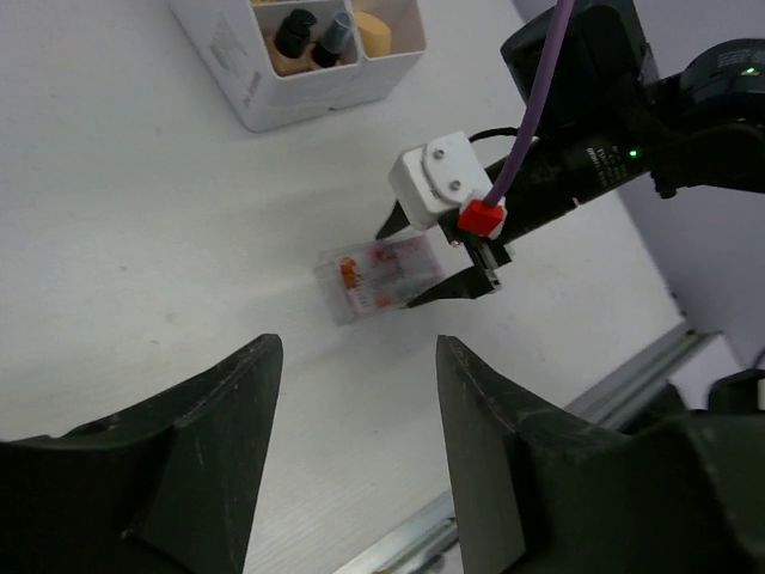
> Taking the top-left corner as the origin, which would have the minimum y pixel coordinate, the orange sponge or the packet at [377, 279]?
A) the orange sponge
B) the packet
A
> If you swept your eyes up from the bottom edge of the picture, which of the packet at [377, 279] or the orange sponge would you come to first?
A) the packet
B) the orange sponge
A
